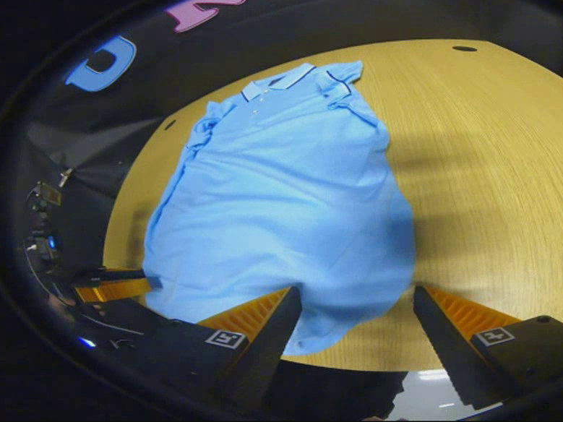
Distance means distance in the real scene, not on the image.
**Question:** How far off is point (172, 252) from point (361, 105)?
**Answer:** Estimated: 352 millimeters.

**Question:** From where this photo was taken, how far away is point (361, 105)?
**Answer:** It's about 267 millimeters away.

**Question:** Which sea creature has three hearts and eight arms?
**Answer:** An octopus

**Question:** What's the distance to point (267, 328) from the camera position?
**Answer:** Depth: 103 millimeters.

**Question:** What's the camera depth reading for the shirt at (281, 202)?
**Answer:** I'd estimate 247 millimeters.

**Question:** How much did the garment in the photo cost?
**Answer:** The photo doesn't show what it cost, so I can't tell.

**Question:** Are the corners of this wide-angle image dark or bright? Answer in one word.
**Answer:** Dark

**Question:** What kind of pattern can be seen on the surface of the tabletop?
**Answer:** It has a fine, streaky wood grain.

